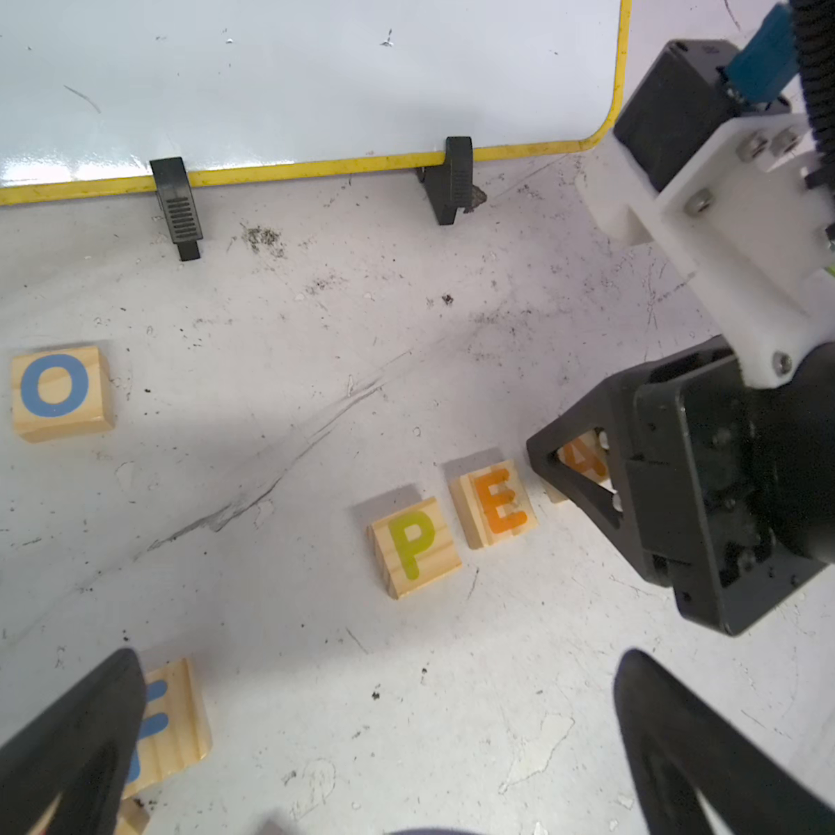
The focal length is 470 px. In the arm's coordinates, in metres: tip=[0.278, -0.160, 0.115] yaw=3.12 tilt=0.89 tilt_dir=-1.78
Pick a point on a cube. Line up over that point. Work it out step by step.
Cube: at (491, 502)
Where the gripper would land: (328, 653)
Error right in the image ≈ 0.066 m
Error up in the image ≈ 0.055 m
Image right, in the arm's axes = (cos(yaw), sin(yaw)) = (cos(3.12), sin(3.12)) = (-1.000, 0.022)
Image up, in the arm's axes = (-sin(yaw), cos(yaw)) = (-0.022, -1.000)
Move = error right · image right + error up · image up = 0.066 · (-1.000, 0.022) + 0.055 · (-0.022, -1.000) = (-0.067, -0.054) m
Target = tip + move = (0.278, -0.160) + (-0.067, -0.054) = (0.211, -0.214) m
Distance to move = √((-0.067)² + (-0.054)²) = 0.086 m
Lined up before the move (within 0.02 m)? 0.086 ≥ 0.02, so no
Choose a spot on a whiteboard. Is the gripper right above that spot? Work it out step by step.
Whiteboard: at (32, 94)
Where the gripper would land: (328, 653)
Error right in the image ≈ -0.131 m
Error up in the image ≈ 0.187 m
Image right, in the arm's axes = (cos(yaw), sin(yaw)) = (cos(3.12), sin(3.12)) = (-1.000, 0.022)
Image up, in the arm's axes = (-sin(yaw), cos(yaw)) = (-0.022, -1.000)
Move = error right · image right + error up · image up = -0.131 · (-1.000, 0.022) + 0.187 · (-0.022, -1.000) = (0.127, -0.190) m
Target = tip + move = (0.278, -0.160) + (0.127, -0.190) = (0.405, -0.350) m
Distance to move = √(0.127² + (-0.190)²) = 0.229 m
Lined up (within 0.02 m)? 0.229 ≥ 0.02, so no
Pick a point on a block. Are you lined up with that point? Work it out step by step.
Block: at (60, 380)
Where the gripper would land: (328, 653)
Error right in the image ≈ -0.110 m
Error up in the image ≈ 0.090 m
Image right, in the arm's axes = (cos(yaw), sin(yaw)) = (cos(3.12), sin(3.12)) = (-1.000, 0.022)
Image up, in the arm's axes = (-sin(yaw), cos(yaw)) = (-0.022, -1.000)
Move = error right · image right + error up · image up = -0.110 · (-1.000, 0.022) + 0.090 · (-0.022, -1.000) = (0.108, -0.092) m
Target = tip + move = (0.278, -0.160) + (0.108, -0.092) = (0.386, -0.252) m
Distance to move = √(0.108² + (-0.092)²) = 0.142 m
Lined up (within 0.02 m)? 0.142 ≥ 0.02, so no
